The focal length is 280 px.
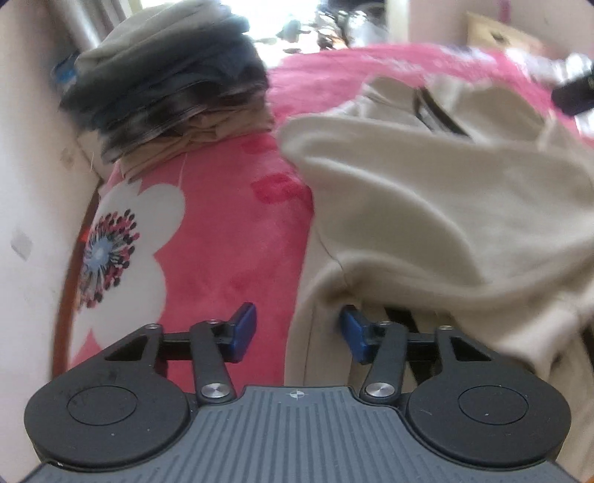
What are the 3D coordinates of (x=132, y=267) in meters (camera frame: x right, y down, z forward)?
(-0.155, 0.021, 0.228)

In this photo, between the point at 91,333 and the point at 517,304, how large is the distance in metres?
0.329

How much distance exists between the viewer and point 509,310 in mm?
137

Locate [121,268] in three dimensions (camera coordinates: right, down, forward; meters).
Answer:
(-0.169, 0.022, 0.228)

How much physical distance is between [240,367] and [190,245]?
0.401 ft

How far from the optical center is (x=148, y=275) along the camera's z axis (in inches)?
8.71

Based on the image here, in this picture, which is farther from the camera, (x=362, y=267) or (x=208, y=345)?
(x=362, y=267)

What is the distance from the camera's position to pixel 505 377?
54 mm

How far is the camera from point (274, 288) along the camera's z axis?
0.211 metres

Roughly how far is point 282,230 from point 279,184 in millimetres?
65

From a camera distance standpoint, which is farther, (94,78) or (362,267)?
(94,78)

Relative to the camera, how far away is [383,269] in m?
0.152

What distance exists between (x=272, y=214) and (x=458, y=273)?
0.172 meters

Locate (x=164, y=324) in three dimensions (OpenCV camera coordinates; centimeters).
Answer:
(-10.3, 6.1, 19.2)

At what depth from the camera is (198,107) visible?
29.1 centimetres

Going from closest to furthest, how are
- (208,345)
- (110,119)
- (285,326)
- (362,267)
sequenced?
(208,345), (362,267), (285,326), (110,119)

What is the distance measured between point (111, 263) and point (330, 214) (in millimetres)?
219

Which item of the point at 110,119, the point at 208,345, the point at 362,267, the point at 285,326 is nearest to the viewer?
the point at 208,345

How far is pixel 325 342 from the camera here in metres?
0.142

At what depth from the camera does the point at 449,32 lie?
1.084 metres

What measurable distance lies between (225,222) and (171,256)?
0.060 meters

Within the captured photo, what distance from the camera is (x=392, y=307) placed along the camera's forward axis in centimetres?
15.4

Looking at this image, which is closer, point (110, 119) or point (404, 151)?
point (404, 151)
